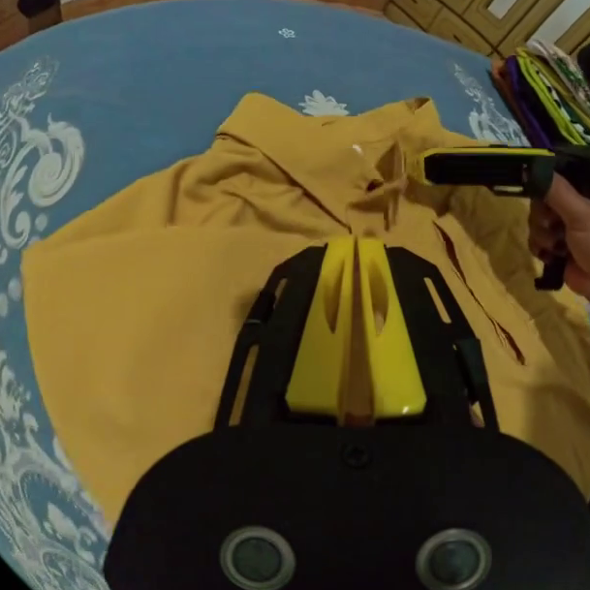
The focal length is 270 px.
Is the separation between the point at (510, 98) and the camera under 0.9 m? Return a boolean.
True
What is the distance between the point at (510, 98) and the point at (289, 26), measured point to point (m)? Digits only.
0.594
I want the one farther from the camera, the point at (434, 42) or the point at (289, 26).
point at (434, 42)
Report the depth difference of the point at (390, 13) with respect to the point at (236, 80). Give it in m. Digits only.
1.224
